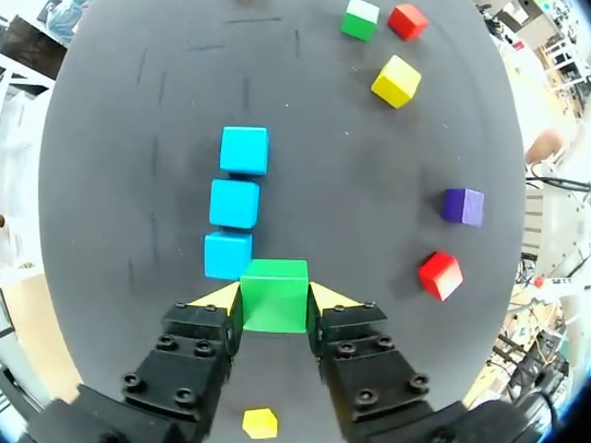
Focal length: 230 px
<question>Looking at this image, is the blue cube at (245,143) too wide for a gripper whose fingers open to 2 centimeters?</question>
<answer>Yes.</answer>
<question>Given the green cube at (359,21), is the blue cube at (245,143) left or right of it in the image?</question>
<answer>left</answer>
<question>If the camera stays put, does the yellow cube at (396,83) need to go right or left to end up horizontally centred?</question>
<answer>left</answer>
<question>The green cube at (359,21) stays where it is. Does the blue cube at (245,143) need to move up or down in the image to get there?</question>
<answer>up</answer>
